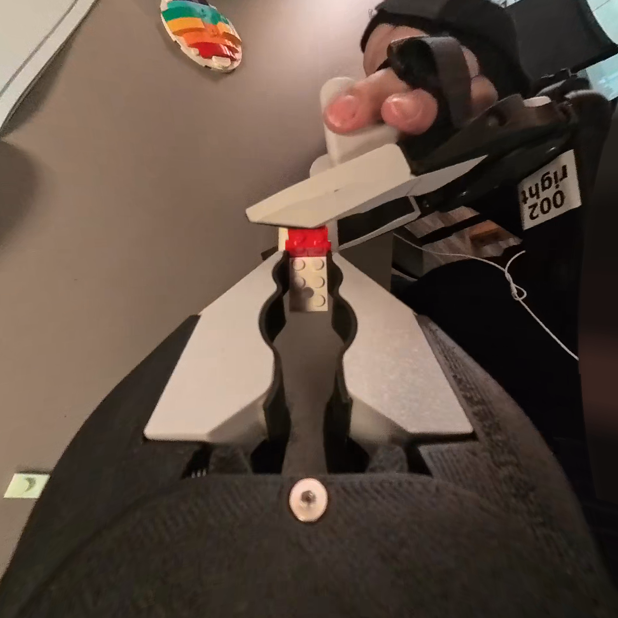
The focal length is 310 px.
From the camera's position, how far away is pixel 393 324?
0.304ft

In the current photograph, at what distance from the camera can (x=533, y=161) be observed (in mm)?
156

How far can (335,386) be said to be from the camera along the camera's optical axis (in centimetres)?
25.2

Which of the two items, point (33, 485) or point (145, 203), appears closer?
point (33, 485)

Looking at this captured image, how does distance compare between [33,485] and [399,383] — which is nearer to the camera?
[399,383]

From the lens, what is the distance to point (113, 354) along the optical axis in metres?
0.164

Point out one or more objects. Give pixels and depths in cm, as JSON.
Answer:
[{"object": "grey table", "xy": [120, 195], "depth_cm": 17.8}, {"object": "small lego assembly", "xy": [308, 286], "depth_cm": 12.8}, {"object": "small pale tile", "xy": [25, 484], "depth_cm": 13.4}]

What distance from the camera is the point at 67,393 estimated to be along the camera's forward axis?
0.492ft

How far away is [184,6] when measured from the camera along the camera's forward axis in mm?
215

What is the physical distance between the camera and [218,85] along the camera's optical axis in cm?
23.6

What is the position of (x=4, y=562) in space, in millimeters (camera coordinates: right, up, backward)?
(-118, -98, -131)

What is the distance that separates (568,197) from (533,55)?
0.819 m

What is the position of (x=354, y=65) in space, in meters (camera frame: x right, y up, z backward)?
(0.059, 0.312, -0.376)

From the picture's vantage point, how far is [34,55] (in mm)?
159

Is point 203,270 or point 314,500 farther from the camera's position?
point 203,270

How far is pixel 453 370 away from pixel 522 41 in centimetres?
103.1

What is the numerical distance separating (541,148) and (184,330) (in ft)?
0.567

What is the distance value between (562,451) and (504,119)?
25.1 cm
